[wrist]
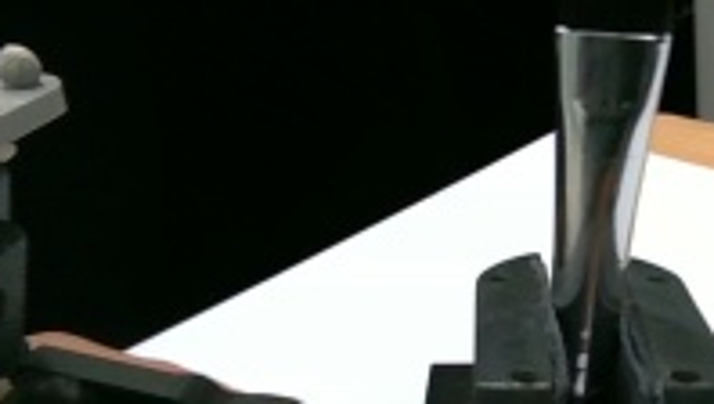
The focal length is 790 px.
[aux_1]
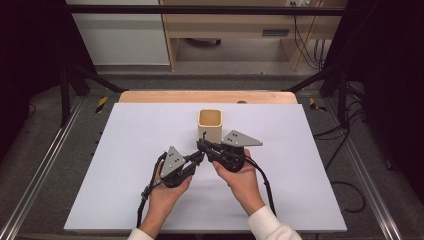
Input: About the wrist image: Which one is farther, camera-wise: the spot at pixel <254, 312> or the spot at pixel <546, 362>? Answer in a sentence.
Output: Between the spot at pixel <254, 312> and the spot at pixel <546, 362>, the one lying at greater depth is the spot at pixel <254, 312>.
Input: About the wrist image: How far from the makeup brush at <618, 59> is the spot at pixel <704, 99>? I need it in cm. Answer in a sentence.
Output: Measured in 3D, the distance from the spot at pixel <704, 99> to the makeup brush at <618, 59> is 178.2 cm.
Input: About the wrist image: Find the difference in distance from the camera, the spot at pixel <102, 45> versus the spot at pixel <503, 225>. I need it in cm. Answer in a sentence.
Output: The distance from the camera to the spot at pixel <102, 45> exceeds that to the spot at pixel <503, 225> by 50.5 cm.
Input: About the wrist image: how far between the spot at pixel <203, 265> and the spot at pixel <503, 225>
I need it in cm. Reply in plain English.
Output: Straight-line distance, the spot at pixel <203, 265> to the spot at pixel <503, 225>: 72.3 cm.
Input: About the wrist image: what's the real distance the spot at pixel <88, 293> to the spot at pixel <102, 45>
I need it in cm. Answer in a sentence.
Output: distance from the spot at pixel <88, 293> to the spot at pixel <102, 45> is roughly 30.9 cm
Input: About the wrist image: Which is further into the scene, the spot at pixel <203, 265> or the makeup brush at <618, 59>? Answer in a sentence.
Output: Of the two, the spot at pixel <203, 265> and the makeup brush at <618, 59>, the farther is the spot at pixel <203, 265>.
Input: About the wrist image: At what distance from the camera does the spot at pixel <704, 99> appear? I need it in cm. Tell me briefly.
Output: The spot at pixel <704, 99> sits 167.6 cm from the camera.
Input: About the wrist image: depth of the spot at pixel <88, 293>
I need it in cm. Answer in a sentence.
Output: Seen from the camera, the spot at pixel <88, 293> lies at a depth of 106.3 cm.
